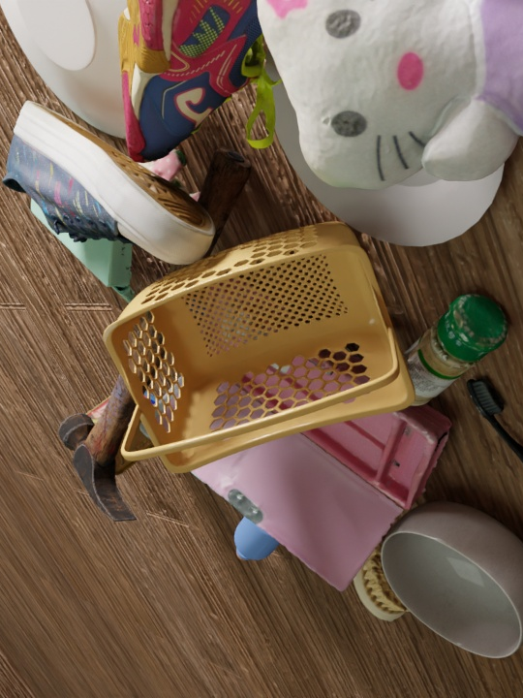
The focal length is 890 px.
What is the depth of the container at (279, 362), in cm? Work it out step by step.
Edges: (119, 450), (407, 366)
Physical size across the view ≈ 20.2 cm
Apparent size = √((407 − 119)² + (450 − 366)²) = 300 px
Distance = focal length × physical size / apparent size = 890 × 20.2 / 300 = 59.9 cm
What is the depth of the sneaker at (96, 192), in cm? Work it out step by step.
Edges: (13, 131), (206, 253)
Physical size across the view ≈ 17.2 cm
Apparent size = √((206 − 13)² + (253 − 131)²) = 228 px
Distance = focal length × physical size / apparent size = 890 × 17.2 / 228 = 67.1 cm
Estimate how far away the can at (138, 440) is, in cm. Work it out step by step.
Edges: (105, 398), (138, 462)
Physical size across the view ≈ 7.9 cm
Apparent size = √((138 − 105)² + (462 − 398)²) = 72 px
Distance = focal length × physical size / apparent size = 890 × 7.9 / 72 = 97.7 cm
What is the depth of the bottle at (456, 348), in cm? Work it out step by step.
Edges: (410, 378), (501, 306)
Physical size across the view ≈ 8.0 cm
Apparent size = √((501 − 410)² + (378 − 306)²) = 116 px
Distance = focal length × physical size / apparent size = 890 × 8.0 / 116 = 61.4 cm
